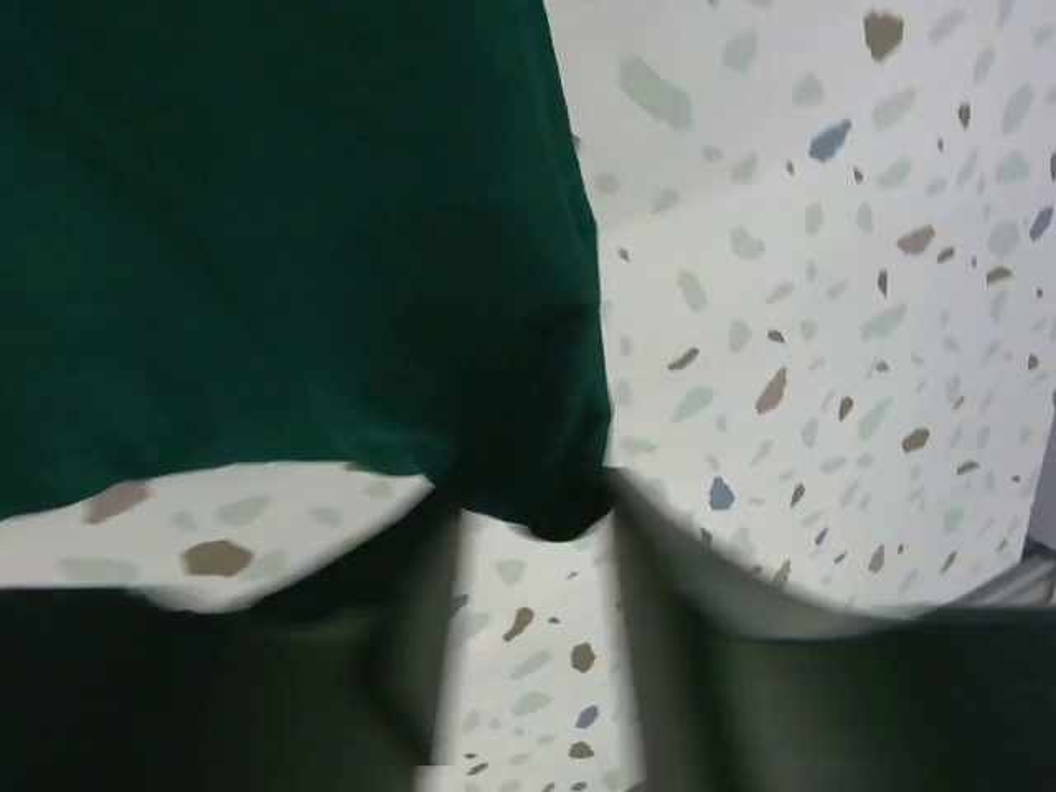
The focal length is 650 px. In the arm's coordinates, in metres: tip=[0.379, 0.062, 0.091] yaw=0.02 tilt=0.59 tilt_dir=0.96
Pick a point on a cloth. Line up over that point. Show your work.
Cloth: at (299, 231)
Going straight down, the gripper lands at: (529, 476)
Offset right in the picture ≈ -0.041 m
Offset up in the picture ≈ 0.049 m
Picture right, in the arm's axes = (cos(yaw), sin(yaw)) = (cos(0.02), sin(0.02)) = (1.000, 0.020)
Picture up, in the arm's axes = (-sin(yaw), cos(yaw)) = (-0.020, 1.000)
Move = offset right * picture right + offset up * picture up = -0.041 * (1.000, 0.020) + 0.049 * (-0.020, 1.000) = (-0.042, 0.048) m
Target = tip + move = (0.379, 0.062) + (-0.042, 0.048) = (0.337, 0.110) m
Distance to move = sqrt((-0.042)^2 + 0.048^2) = 0.064 m
Lined up already (within 0.02 m)? 0.064 >= 0.02, so no
